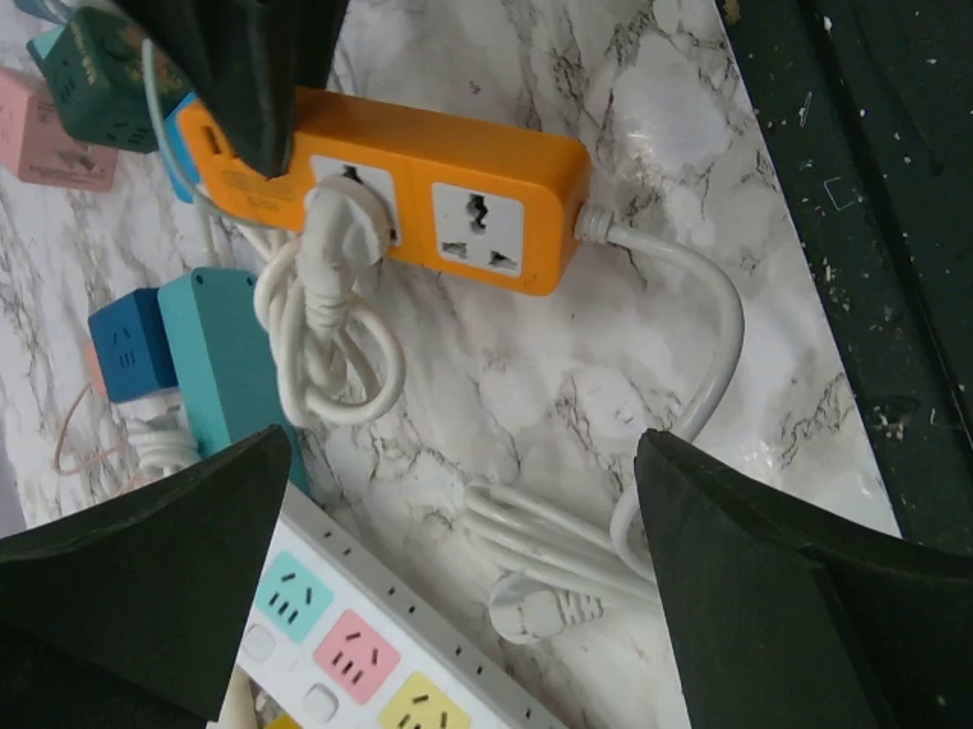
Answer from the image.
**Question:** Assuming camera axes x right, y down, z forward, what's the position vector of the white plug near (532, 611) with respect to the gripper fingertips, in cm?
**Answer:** (2.5, 8.8, 11.6)

